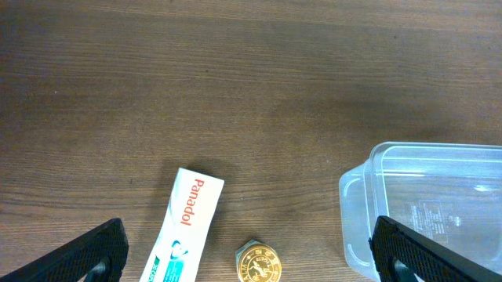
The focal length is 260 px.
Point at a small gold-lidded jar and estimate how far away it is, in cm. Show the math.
Position in the image: (256, 258)
Endpoints: (236, 260), (279, 260)
Span in pixels = 279 - 236 = 43 px
True span ≈ 3.9 cm
Distance = focal length × true span / span in pixels = 260 × 3.9 / 43 = 23.6 cm
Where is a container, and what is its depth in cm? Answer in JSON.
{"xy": [427, 184], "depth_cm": 32.2}
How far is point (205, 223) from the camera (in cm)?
25.5
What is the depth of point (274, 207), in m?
0.296
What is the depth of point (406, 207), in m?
0.310
